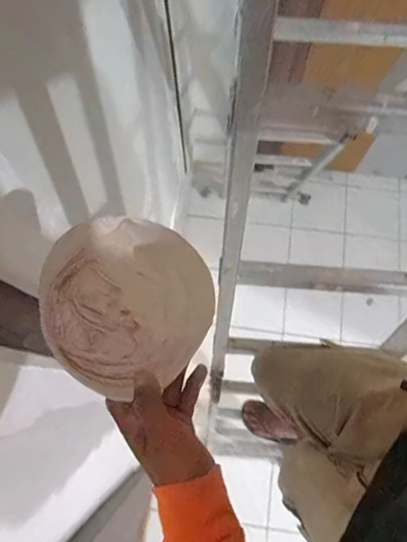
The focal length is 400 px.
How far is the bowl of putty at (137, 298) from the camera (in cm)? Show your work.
Edge pixels: (127, 217), (127, 402)
True span ≈ 19.3 cm
Span in the image = 402 - 217 = 185 px
Distance = focal length * true span / span in the image = 400 * 19.3 / 185 = 41.7 cm
